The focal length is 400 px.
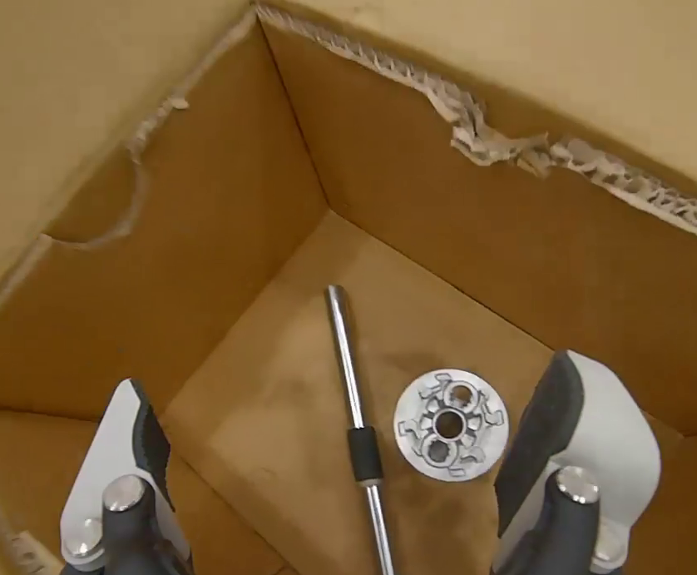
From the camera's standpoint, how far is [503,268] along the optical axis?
0.219 meters

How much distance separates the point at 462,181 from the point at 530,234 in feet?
0.129

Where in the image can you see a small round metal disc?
(451, 434)

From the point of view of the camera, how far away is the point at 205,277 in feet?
0.850

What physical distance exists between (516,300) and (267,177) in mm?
167

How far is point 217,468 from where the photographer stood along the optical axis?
0.275 m

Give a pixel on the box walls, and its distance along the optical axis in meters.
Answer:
(586,249), 0.163 meters

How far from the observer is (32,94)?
16.0cm

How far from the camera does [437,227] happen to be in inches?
9.14

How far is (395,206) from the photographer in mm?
248

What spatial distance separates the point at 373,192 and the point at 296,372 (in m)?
0.135

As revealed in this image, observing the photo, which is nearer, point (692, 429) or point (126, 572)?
point (126, 572)

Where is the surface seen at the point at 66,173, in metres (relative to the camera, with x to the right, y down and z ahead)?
(-0.116, -0.047, 0.172)

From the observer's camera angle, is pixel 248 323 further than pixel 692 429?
Yes

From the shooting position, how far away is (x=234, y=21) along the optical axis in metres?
0.191

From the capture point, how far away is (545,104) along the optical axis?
0.451 feet

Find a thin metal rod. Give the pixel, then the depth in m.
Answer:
(361, 432), 0.244 m

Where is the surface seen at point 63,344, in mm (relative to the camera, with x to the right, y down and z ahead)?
(-143, 28, 203)

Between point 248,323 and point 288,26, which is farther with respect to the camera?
point 248,323

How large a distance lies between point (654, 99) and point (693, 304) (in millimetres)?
78
